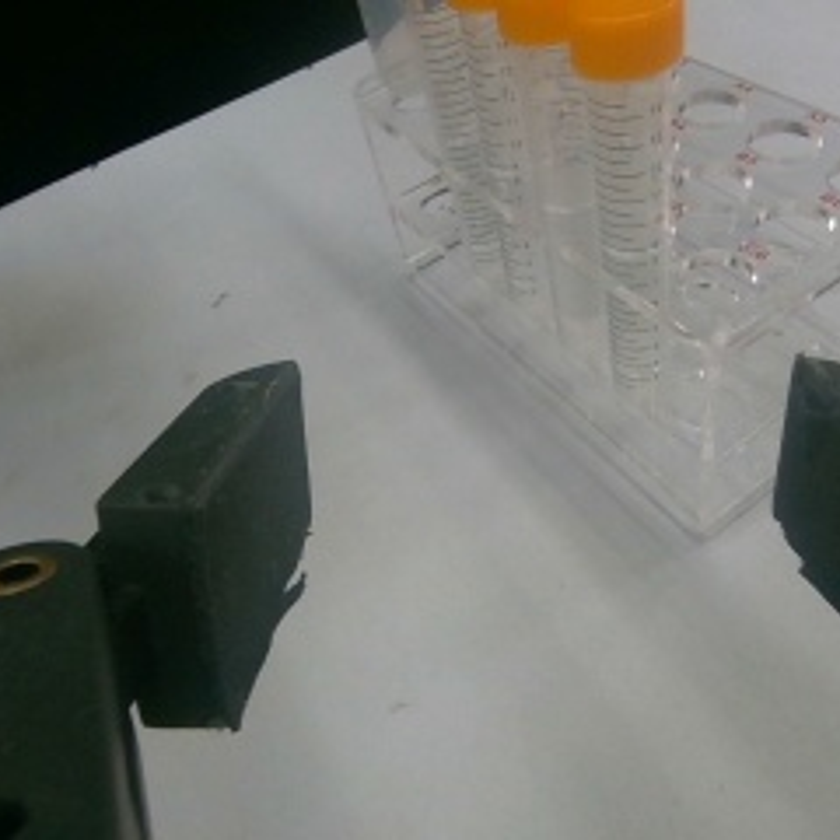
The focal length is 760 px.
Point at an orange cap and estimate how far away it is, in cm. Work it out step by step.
Location: (628, 40)
Opposite edges: (572, 40), (684, 40)
Apparent span = 684 − 572 = 112 px
Actual span ≈ 2.0 cm
Distance = focal length × actual span / apparent span = 760 × 2.0 / 112 = 13.6 cm
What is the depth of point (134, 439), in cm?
25.5
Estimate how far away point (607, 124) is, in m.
0.144
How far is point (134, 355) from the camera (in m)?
0.284
